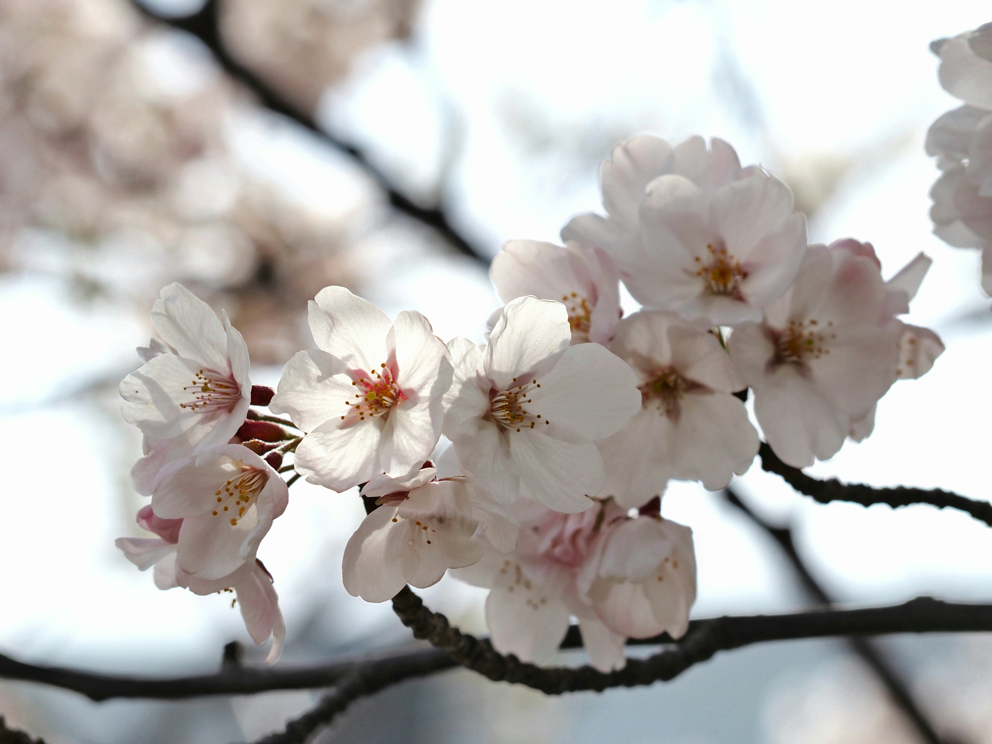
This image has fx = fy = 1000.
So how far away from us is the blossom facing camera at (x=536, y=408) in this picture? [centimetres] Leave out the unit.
16
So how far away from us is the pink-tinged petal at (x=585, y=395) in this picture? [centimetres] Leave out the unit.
16
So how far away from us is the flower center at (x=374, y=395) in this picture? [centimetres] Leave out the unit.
16
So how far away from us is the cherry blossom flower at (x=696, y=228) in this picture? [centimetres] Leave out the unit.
18
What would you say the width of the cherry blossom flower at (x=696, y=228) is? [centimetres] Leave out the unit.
4
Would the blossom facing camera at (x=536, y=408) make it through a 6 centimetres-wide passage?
yes
